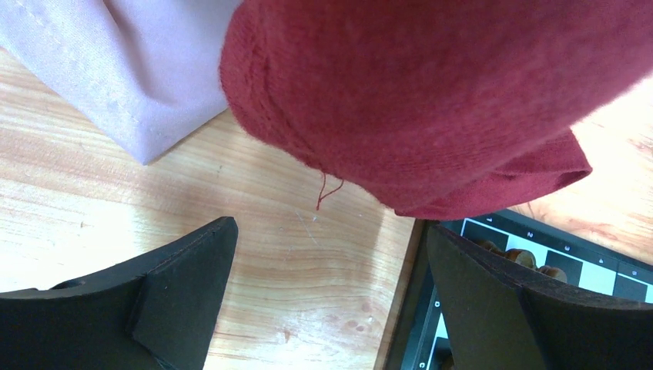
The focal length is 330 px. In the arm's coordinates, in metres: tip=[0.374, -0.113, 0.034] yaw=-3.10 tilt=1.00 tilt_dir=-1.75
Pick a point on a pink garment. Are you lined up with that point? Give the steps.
Pink garment: at (123, 54)
Going straight down, the gripper lands at: (317, 228)
Gap right in the image ≈ -0.084 m
Gap up in the image ≈ 0.064 m
Image right, in the arm's axes = (cos(yaw), sin(yaw)) = (cos(-3.10), sin(-3.10)) = (-0.999, -0.042)
Image up, in the arm's axes = (-sin(yaw), cos(yaw)) = (0.042, -0.999)
Move = gap right × image right + gap up × image up = -0.084 × (-0.999, -0.042) + 0.064 × (0.042, -0.999) = (0.087, -0.060) m
Goal = tip + move = (0.374, -0.113) + (0.087, -0.060) = (0.461, -0.173) m
Distance to move = √(0.087² + (-0.060)²) = 0.106 m
Lined up (within 0.02 m)? 0.106 ≥ 0.02, so no
